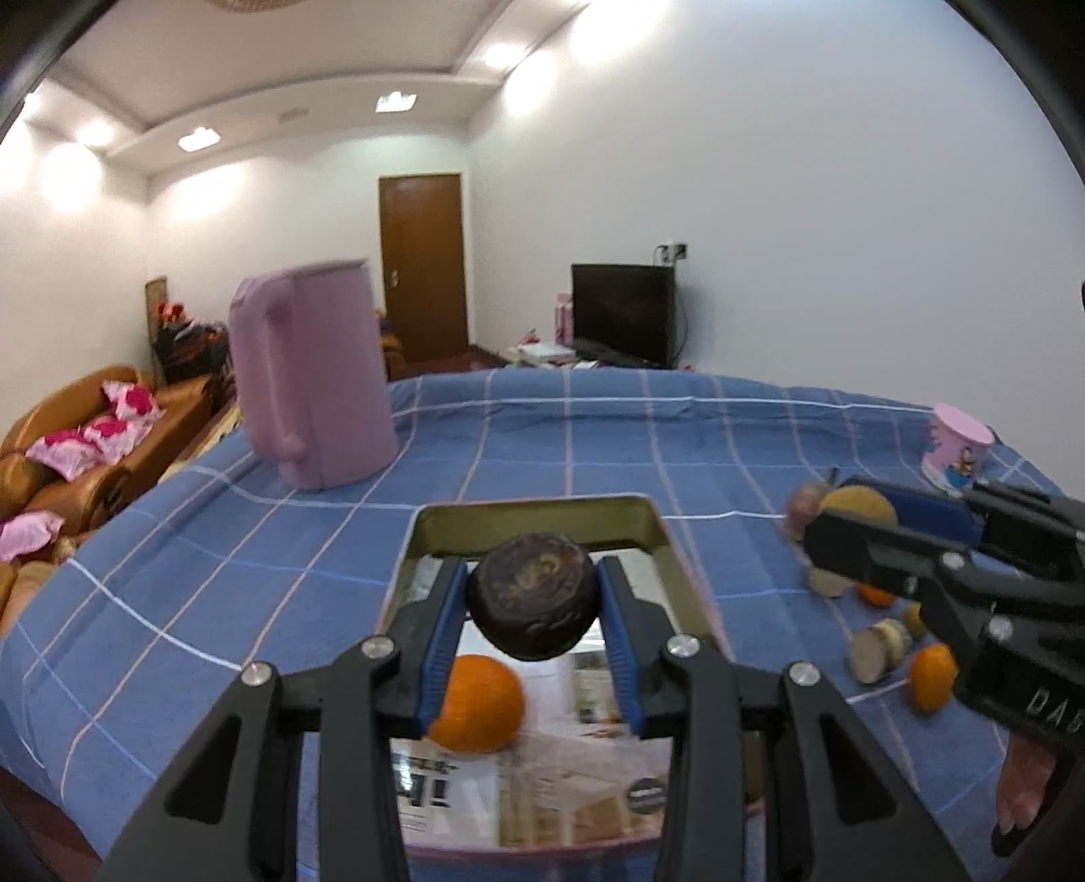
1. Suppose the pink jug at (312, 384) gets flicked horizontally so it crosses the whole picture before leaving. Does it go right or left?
right
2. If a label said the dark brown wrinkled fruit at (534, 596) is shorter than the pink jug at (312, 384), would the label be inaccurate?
no
